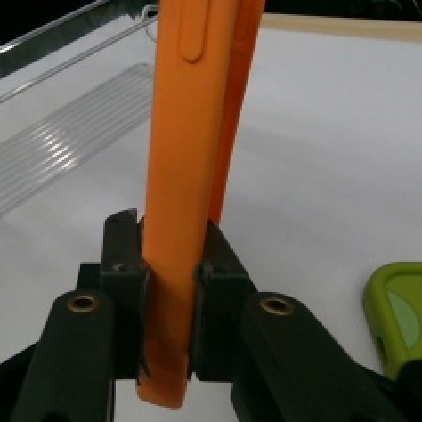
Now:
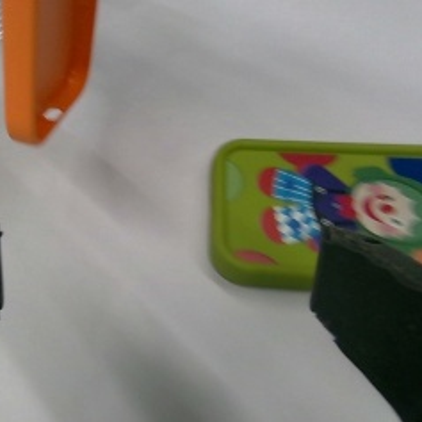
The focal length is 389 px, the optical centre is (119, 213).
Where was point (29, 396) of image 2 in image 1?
out of view
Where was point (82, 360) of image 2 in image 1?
out of view
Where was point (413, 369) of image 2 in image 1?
on the gripper
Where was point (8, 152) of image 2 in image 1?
hidden
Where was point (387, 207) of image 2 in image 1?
out of view
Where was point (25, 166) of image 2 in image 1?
hidden
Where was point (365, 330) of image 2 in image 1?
on the gripper
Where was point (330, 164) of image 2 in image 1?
out of view
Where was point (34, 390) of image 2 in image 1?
out of view
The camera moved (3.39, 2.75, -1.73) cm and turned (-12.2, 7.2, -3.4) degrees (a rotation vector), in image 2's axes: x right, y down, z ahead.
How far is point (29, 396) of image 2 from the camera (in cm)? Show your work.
Same point in image 1: out of view, so can't triangulate
Depth by eye ≈ 14.5 cm
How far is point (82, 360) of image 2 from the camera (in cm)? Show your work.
Same point in image 1: out of view, so can't triangulate
Depth by eye ≈ 15.1 cm
